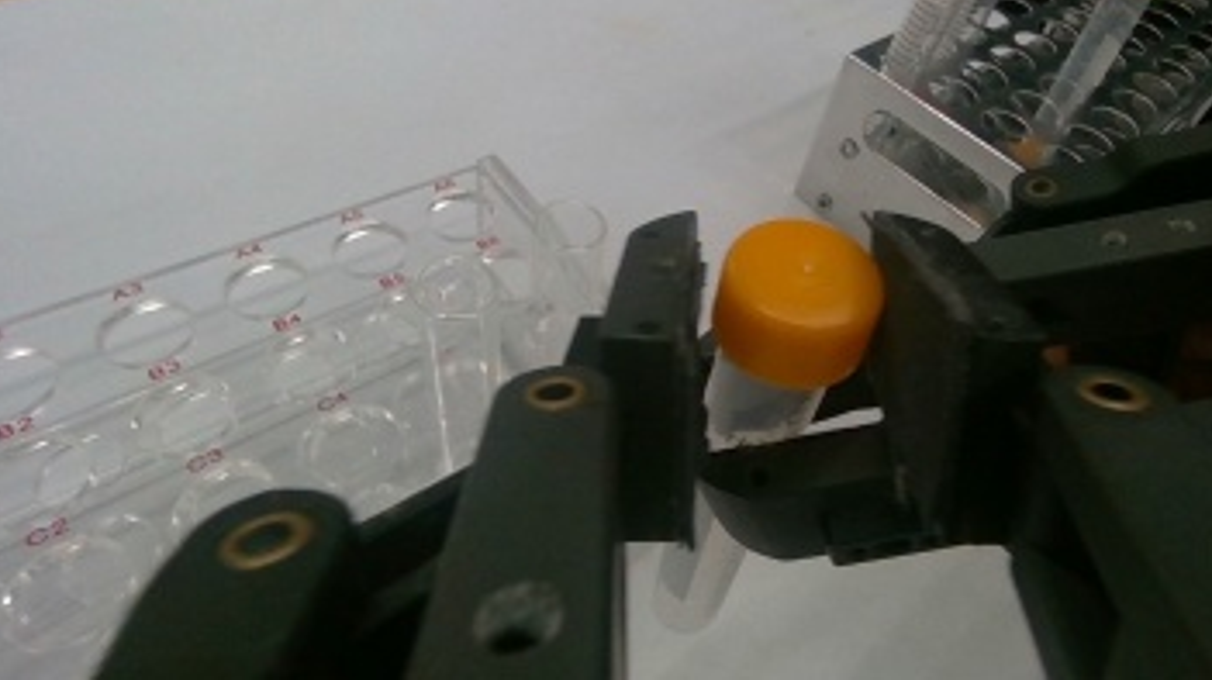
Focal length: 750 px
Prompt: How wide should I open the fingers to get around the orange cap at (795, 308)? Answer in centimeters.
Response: 2.1 centimeters.

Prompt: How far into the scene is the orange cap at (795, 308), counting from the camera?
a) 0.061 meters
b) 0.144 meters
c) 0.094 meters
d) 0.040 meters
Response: c) 0.094 meters

